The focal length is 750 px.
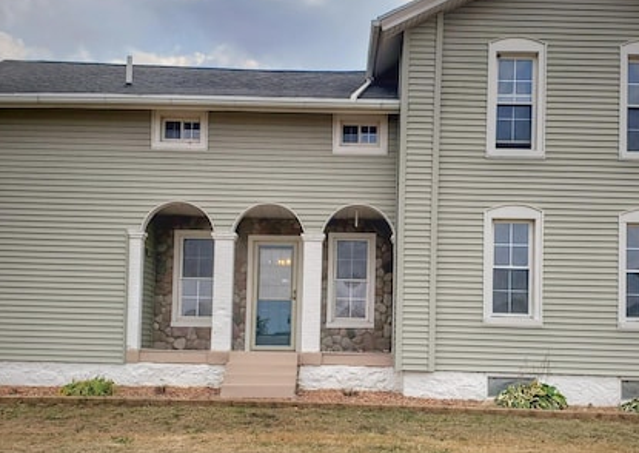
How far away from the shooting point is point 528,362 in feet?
36.1

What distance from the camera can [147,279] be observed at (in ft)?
42.9

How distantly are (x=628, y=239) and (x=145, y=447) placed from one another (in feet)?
24.5

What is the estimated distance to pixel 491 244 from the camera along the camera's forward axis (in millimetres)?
11176

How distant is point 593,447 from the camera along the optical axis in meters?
8.06

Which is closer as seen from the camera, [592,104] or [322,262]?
[592,104]

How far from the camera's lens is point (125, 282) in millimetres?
11885

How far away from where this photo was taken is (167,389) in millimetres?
11519

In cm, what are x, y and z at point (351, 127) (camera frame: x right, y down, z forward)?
(52, -159, 1199)

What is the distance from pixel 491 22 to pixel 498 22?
0.31ft

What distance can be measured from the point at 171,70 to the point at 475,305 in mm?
7349

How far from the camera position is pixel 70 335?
11.8 meters

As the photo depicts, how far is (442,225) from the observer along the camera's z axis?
36.6ft

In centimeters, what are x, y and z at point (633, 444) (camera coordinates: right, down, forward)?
(342, 237, 816)

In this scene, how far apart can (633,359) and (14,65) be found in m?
11.7

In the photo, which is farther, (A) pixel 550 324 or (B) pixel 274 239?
(B) pixel 274 239

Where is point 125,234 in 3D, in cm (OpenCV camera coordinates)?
(-304, 13, 1194)

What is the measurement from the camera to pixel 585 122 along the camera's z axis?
11124 millimetres

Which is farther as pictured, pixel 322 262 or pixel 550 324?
pixel 322 262

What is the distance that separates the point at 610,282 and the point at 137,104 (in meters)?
7.59

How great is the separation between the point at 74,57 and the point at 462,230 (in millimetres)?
8822
